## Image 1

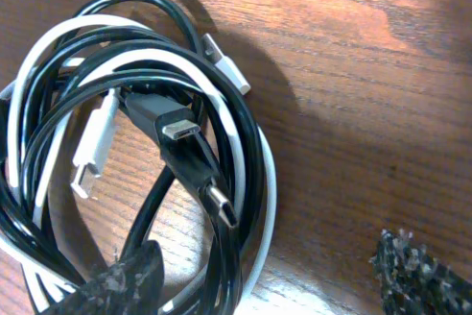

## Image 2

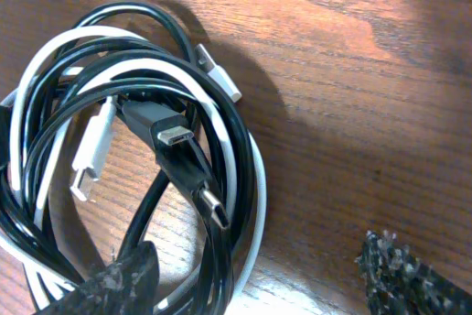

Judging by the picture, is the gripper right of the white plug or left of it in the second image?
Right
